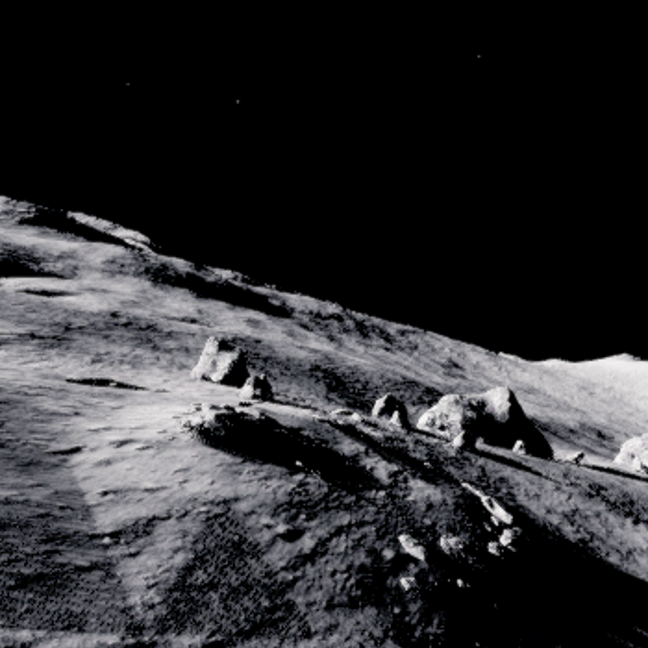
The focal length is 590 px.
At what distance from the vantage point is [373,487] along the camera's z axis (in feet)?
69.4

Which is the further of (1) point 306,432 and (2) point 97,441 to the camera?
(1) point 306,432

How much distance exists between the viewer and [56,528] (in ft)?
40.4

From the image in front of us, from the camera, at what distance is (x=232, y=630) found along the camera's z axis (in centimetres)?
1096

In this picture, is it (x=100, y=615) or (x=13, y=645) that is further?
(x=100, y=615)

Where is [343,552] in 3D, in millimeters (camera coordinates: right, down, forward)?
(562, 6396, 15683)

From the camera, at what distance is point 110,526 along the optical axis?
1328cm

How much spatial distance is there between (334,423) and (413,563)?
522 inches

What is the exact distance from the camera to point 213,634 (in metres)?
10.6

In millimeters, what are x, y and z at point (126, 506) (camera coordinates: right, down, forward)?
(-4878, 4633, 14471)

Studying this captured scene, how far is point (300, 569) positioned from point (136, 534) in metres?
4.06

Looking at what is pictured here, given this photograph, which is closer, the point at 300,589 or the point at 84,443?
the point at 300,589

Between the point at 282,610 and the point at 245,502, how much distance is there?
4.66 m

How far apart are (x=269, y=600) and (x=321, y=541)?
3.62 m

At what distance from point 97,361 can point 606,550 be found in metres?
48.2

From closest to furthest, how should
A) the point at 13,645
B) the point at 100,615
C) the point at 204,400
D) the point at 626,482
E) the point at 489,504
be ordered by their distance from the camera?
1. the point at 13,645
2. the point at 100,615
3. the point at 489,504
4. the point at 204,400
5. the point at 626,482

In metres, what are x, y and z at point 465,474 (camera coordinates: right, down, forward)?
(8.30, 8.97, 33.34)

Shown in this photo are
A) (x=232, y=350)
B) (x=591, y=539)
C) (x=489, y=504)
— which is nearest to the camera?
(x=489, y=504)

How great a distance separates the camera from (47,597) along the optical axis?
9858mm

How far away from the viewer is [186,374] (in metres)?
62.8

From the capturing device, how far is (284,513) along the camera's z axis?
1675cm

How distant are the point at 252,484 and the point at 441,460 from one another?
20.1m

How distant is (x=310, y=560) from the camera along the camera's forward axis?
1475cm
